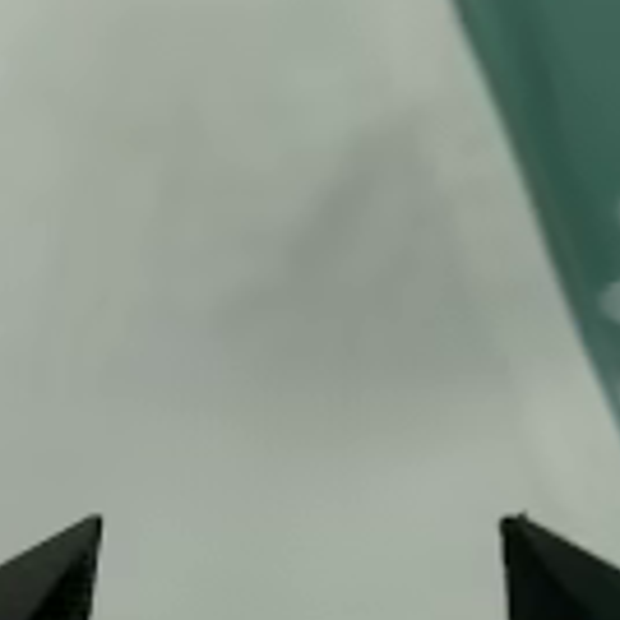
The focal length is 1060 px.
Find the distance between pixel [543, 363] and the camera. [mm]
Approx. 258 mm
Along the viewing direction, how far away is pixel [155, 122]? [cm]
Approx. 31.8 cm
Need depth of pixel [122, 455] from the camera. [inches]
Approx. 13.4 in
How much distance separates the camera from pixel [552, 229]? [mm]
Approx. 255 mm
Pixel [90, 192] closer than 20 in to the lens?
Yes
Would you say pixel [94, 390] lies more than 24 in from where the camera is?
No
